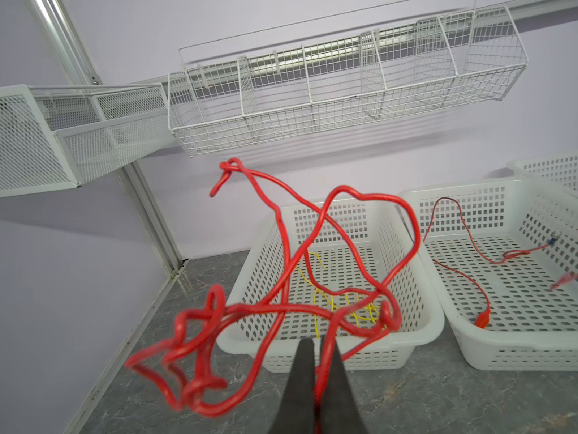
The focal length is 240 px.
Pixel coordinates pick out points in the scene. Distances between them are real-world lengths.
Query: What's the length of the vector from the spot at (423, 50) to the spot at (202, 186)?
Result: 56.1 centimetres.
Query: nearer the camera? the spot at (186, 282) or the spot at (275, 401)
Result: The spot at (275, 401).
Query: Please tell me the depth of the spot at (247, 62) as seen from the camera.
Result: 46.7 centimetres.
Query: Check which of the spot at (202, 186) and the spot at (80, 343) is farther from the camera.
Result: The spot at (202, 186).
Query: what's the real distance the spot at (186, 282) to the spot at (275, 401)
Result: 35.3 centimetres.
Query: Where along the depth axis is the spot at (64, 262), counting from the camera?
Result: 44.8 centimetres.
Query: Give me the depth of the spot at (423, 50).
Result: 46.2 centimetres.
